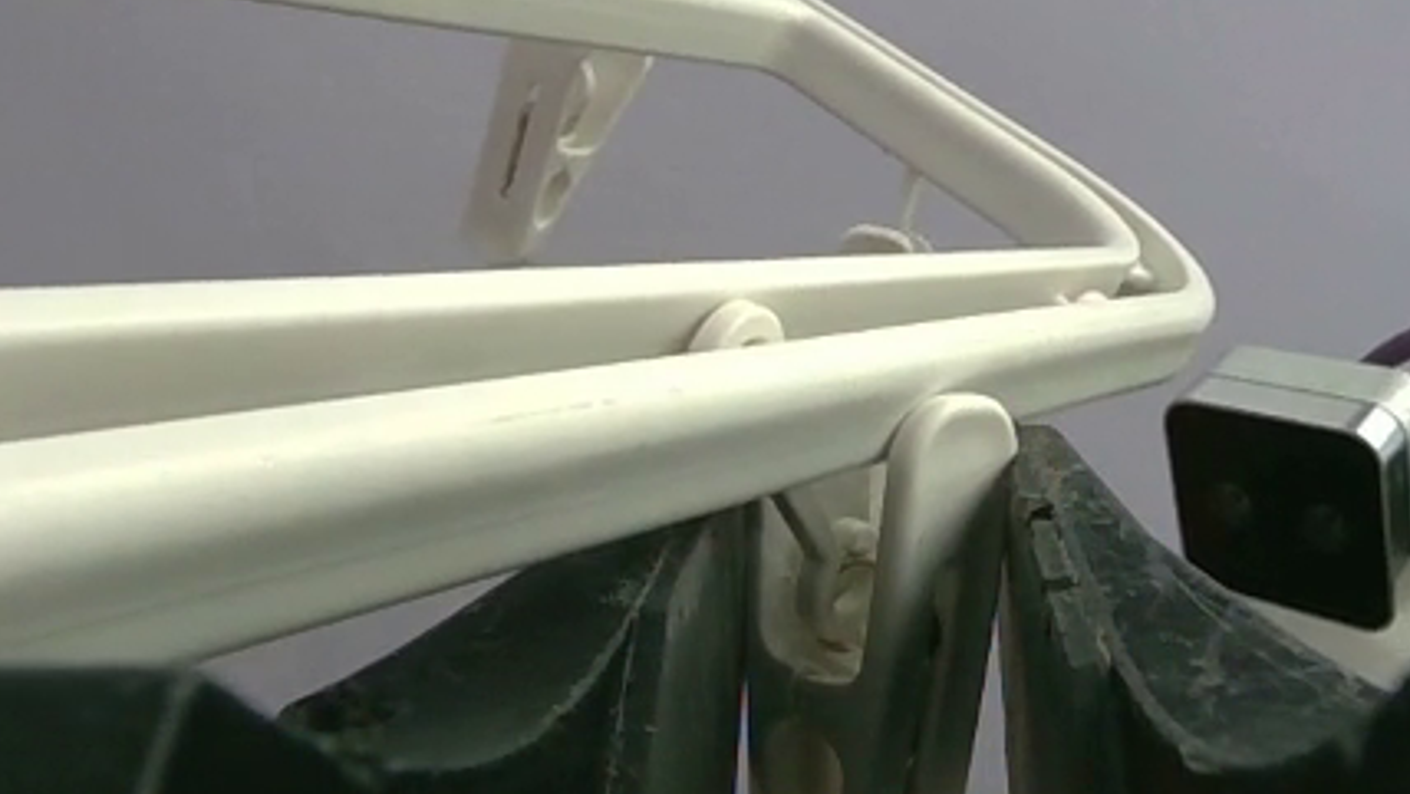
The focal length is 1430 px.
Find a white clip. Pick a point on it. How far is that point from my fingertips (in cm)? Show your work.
Where the fingertips would meet: pixel (858, 464), depth: about 14.9 cm
White clip: pixel (877, 588), depth: about 12.4 cm
Forward = object depth - fingertip depth = 12.4 - 14.9 = -2.5 cm
Right of the fingertips: about 0.2 cm
Down from the fingertips: about 0.8 cm
Total distance = sqrt(forward^2 + right^2 + down^2) = sqrt((-2.5)^2 + 0.2^2 + 0.8^2) = 2.6 cm
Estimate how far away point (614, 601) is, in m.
0.097
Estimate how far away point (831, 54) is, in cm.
21.9
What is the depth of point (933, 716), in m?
0.129
